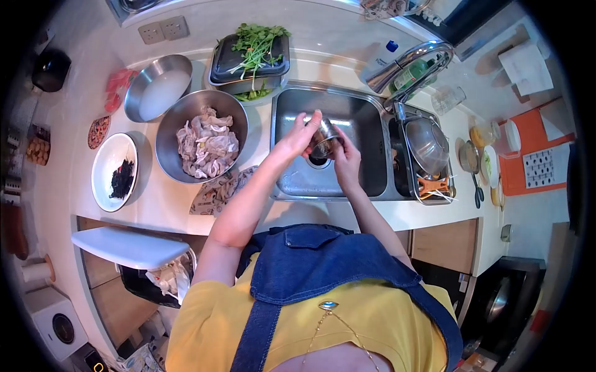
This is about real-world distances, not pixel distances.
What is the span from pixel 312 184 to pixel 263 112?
13.95 inches

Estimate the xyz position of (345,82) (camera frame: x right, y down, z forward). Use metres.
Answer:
(0.186, -0.363, 0.573)

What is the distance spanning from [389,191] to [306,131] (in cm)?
41.4

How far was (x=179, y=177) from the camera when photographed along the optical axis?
412 millimetres

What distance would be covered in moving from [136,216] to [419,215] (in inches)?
36.69

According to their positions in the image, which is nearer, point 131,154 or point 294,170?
point 131,154

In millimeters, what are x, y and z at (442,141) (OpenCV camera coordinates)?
(574, -172, 541)

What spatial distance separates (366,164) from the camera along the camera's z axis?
72.0 cm

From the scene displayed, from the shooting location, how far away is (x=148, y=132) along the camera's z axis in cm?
46.3

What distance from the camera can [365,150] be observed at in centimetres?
72.6

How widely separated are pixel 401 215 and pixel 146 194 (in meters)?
0.806

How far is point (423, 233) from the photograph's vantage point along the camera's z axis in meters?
1.139

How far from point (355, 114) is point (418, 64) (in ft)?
1.135

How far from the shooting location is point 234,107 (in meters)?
0.463

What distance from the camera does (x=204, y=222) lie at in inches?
18.20

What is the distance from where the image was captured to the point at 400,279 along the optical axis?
0.208 meters

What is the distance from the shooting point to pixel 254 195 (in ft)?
1.049

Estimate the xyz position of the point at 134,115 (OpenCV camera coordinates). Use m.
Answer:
(-0.458, -0.209, 0.383)

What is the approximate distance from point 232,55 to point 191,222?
1.515 ft
